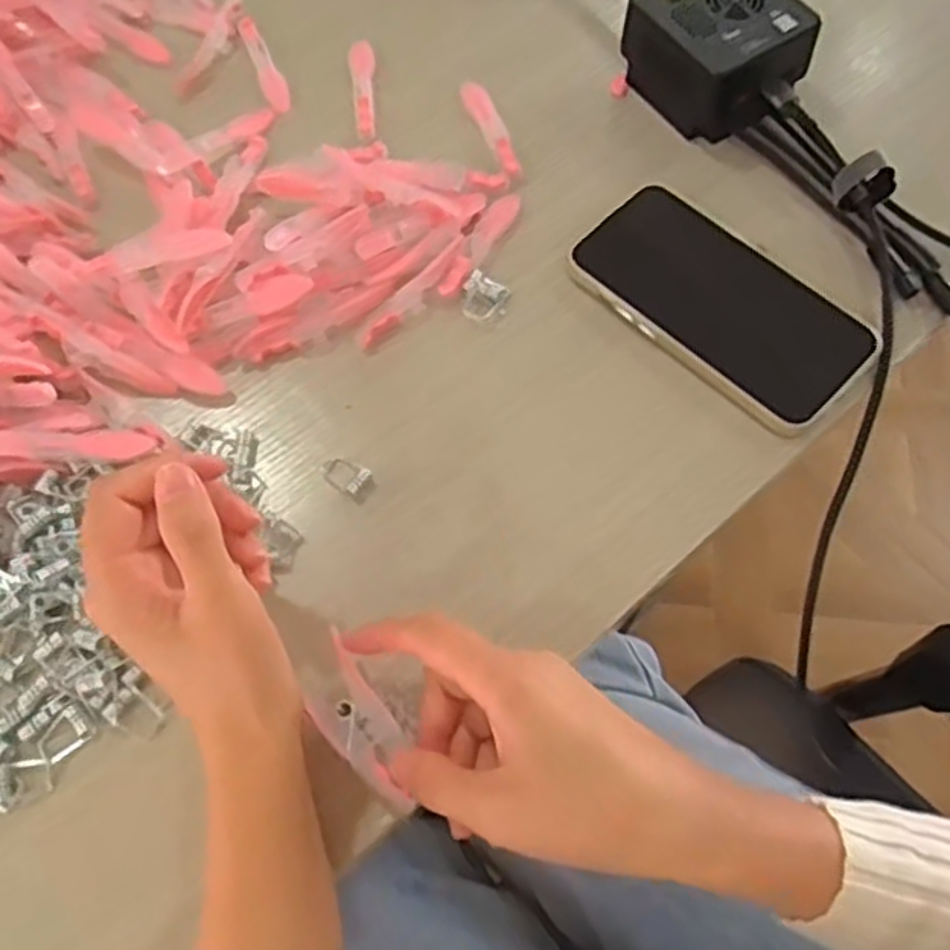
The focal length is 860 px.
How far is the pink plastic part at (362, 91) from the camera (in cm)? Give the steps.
Endpoints: (362, 40), (363, 141)
Physical size: about 5.9 cm
Size in pixels = sqrt((363 - 362)^2 + (141 - 40)^2) = 101 px
Distance from the camera = focal length * physical size / size in pixels = 860 * 5.9 / 101 = 50.2 cm
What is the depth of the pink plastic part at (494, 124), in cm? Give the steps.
Endpoints: (465, 82), (520, 174)
Physical size: about 6.0 cm
Size in pixels = sqrt((520 - 465)^2 + (174 - 82)^2) = 107 px
Distance from the camera = focal length * physical size / size in pixels = 860 * 6.0 / 107 = 48.2 cm
